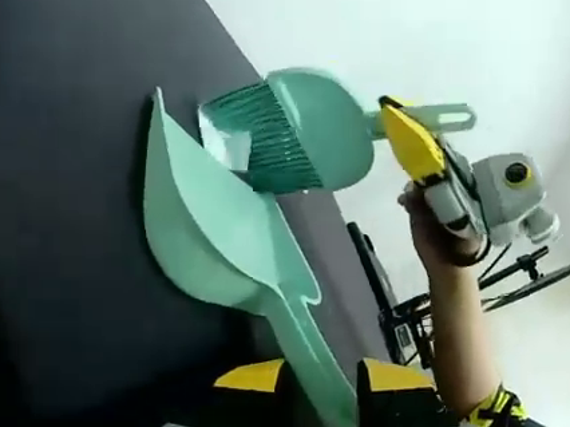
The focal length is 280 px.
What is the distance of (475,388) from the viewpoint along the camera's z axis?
0.784 feet

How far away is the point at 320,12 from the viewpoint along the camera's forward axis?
531mm

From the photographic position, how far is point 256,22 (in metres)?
0.526

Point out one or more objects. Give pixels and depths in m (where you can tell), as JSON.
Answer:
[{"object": "broom", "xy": [291, 134], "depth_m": 0.209}, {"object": "dustpan", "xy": [210, 228]}, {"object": "dark tabletop", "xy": [38, 181]}]

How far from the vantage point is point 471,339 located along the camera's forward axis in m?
0.247

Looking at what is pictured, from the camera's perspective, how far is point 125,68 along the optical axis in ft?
0.437

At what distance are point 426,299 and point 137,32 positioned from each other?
155.3cm

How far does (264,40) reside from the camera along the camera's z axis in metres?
0.572

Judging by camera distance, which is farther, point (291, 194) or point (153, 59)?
point (291, 194)

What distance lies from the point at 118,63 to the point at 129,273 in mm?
122

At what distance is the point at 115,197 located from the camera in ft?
0.327

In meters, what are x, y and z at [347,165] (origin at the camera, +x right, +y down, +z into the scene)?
(0.049, -0.039, 0.223)

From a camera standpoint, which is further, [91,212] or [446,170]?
[446,170]

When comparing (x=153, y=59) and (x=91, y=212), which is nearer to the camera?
(x=91, y=212)

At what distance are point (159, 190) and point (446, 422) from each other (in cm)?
12.3

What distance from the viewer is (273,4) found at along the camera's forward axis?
497mm

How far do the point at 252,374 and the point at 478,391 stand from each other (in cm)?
33.0

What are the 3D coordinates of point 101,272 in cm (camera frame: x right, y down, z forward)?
(-6.3, 1.8, 8.0)
